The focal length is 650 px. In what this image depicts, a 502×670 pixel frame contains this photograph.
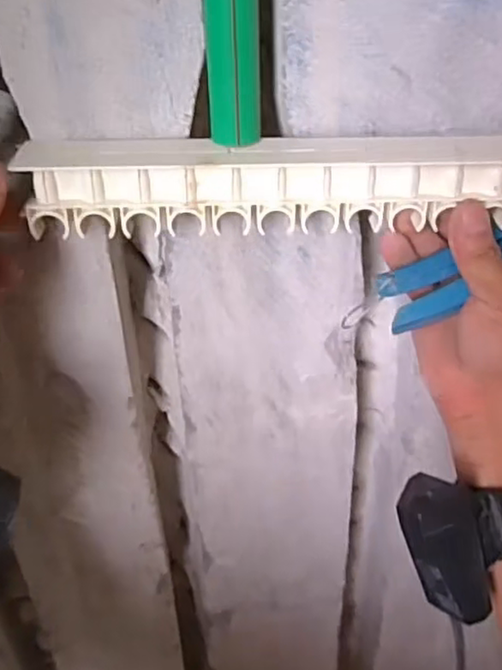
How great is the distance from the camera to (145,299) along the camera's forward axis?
0.45 m

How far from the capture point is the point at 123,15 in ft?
0.94

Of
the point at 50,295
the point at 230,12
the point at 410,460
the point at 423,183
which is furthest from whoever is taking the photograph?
the point at 410,460

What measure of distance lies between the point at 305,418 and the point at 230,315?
0.347 ft

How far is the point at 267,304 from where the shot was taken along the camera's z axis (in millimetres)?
405

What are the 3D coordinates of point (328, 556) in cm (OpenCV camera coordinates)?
(6.6, 17.9, 57.8)

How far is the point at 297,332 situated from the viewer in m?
0.42

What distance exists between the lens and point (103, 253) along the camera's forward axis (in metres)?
0.37

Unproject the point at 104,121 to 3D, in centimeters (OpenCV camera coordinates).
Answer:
(-7.4, -10.9, 32.0)

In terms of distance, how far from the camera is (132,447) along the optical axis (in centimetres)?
47.0

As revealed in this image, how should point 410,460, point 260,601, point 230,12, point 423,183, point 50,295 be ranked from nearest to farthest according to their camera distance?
point 230,12 < point 423,183 < point 50,295 < point 410,460 < point 260,601

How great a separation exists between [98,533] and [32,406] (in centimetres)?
13.5

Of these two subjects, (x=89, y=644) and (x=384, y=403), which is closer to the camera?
(x=384, y=403)

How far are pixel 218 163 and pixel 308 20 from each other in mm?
81

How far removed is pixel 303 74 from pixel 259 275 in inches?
4.90

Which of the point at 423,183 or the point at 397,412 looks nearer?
the point at 423,183

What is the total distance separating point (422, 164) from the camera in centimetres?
32.2

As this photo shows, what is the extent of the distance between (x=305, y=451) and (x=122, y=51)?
30.8 centimetres

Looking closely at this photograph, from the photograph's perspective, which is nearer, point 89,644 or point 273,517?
point 273,517

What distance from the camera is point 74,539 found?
52.9 cm

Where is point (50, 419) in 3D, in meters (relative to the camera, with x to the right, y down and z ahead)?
(-0.131, 0.052, 0.448)

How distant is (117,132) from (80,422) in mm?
212

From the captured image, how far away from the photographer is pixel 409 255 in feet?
1.17
